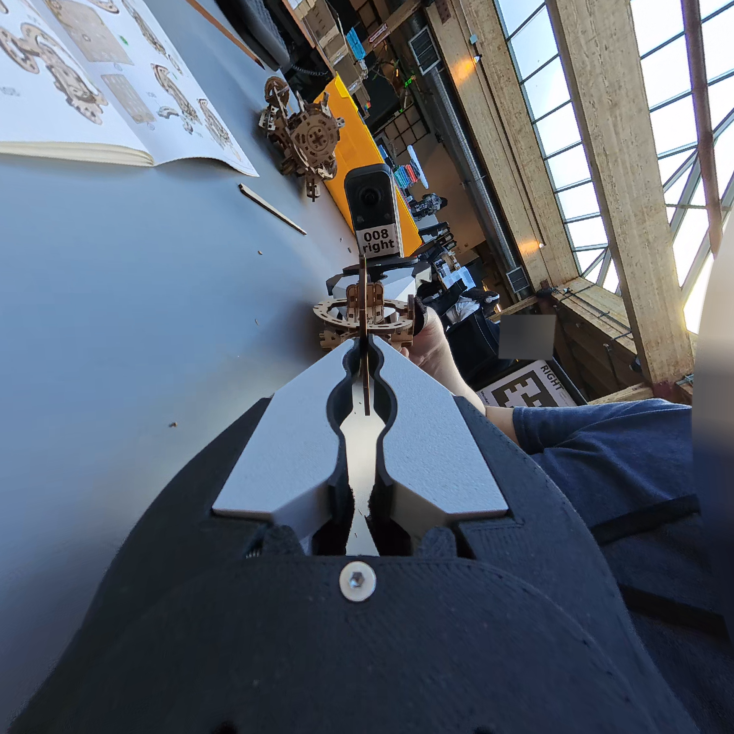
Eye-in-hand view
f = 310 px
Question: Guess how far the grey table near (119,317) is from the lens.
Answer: 4.8 in

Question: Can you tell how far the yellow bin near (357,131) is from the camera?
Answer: 19.3 in

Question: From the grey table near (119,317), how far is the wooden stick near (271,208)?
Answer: 8.3 in

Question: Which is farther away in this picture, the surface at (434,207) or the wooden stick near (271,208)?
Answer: the surface at (434,207)

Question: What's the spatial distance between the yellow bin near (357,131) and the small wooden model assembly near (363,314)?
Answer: 19.7 in

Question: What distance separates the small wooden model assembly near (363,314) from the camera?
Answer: 5.4 in

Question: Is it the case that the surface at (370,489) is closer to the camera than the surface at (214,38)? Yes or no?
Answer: yes

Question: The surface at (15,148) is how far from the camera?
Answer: 4.4 in

